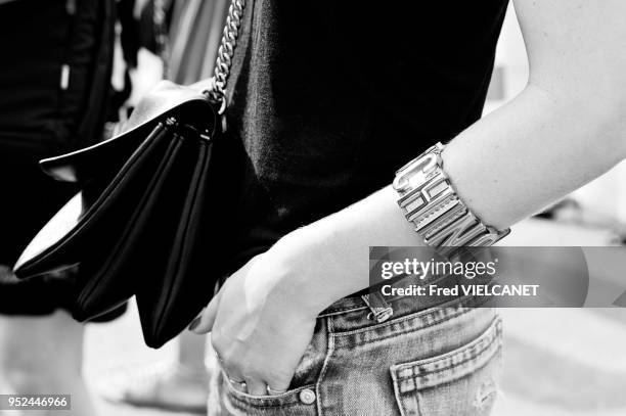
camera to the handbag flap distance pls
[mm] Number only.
752

